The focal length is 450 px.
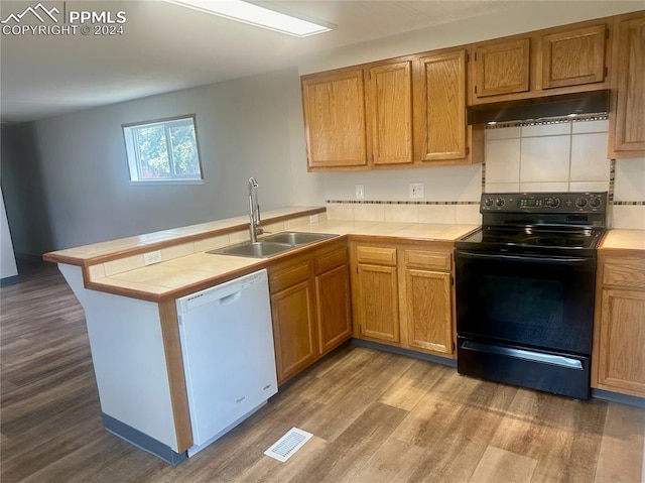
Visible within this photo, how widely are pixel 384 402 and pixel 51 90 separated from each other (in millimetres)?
4357

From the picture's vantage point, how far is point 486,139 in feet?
10.3

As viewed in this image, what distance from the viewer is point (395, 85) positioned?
3166 millimetres

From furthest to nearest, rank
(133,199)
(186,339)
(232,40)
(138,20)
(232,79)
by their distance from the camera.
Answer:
1. (133,199)
2. (232,79)
3. (232,40)
4. (138,20)
5. (186,339)

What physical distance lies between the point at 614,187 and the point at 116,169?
570cm

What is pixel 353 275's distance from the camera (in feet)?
10.9

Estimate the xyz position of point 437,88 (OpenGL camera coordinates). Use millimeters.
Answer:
(773, 1026, -3000)

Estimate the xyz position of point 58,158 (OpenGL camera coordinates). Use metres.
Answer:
(-4.02, 1.26, -6.84)

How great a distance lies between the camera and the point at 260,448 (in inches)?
90.4

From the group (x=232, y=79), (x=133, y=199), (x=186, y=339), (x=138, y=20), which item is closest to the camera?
(x=186, y=339)

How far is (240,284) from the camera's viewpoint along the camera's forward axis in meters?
2.38

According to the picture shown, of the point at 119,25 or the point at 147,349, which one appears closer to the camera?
the point at 147,349

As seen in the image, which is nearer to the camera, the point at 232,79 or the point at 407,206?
the point at 407,206

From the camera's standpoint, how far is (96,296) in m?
2.33

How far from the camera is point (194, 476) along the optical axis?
6.96 feet

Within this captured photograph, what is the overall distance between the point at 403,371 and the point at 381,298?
0.51 meters

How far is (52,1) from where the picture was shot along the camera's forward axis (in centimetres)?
220

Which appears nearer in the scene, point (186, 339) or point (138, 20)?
point (186, 339)

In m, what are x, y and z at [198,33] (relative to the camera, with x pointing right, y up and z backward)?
(-0.80, 1.33, -2.87)

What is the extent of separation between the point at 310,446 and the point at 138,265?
53.7 inches

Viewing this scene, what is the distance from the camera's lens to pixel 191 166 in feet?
17.5

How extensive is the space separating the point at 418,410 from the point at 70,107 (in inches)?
223

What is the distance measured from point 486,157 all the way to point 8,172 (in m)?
8.16
